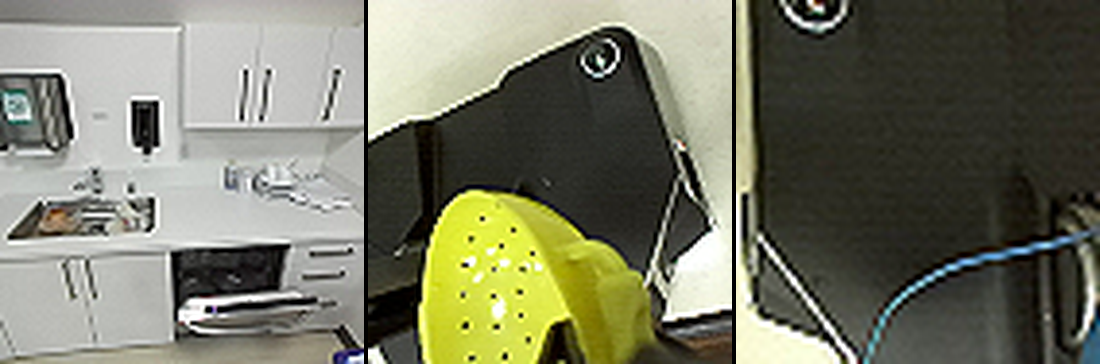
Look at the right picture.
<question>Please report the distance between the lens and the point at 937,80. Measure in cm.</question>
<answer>44.5 centimeters</answer>
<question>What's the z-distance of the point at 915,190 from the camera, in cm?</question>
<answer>42.4 centimeters</answer>
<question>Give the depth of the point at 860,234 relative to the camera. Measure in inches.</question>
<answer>16.3 inches</answer>
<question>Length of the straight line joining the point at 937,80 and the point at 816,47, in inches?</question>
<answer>4.1 inches</answer>
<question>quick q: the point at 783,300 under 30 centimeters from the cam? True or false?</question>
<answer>False</answer>
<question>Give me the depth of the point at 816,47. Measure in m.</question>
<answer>0.437 meters</answer>
